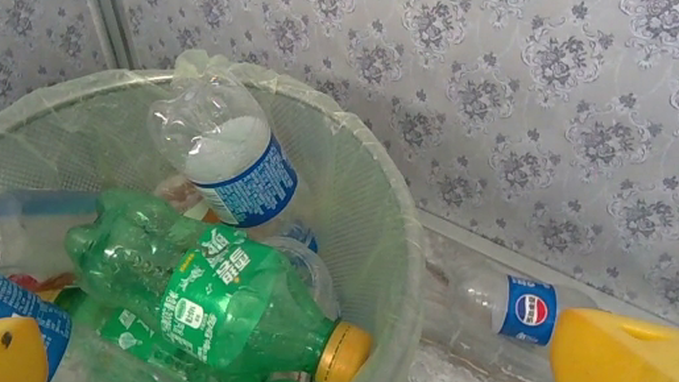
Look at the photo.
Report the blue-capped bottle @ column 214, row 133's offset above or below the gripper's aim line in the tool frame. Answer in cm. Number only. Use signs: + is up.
-4.5
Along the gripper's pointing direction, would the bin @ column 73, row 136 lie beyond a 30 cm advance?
No.
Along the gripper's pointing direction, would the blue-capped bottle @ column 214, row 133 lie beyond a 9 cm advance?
Yes.
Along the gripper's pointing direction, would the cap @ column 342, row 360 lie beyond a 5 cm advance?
Yes.
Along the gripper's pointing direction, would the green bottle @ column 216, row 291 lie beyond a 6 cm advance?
Yes.
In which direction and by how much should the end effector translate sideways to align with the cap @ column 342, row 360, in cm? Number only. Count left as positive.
-2.0
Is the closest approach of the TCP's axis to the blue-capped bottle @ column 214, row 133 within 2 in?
No.
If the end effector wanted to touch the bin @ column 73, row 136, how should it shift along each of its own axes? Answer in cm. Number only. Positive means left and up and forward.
[14.1, -6.3, 23.0]
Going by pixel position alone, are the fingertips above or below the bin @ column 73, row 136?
Below.
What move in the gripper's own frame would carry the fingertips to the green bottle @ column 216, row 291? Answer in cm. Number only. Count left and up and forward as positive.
[3.5, -8.5, 11.0]
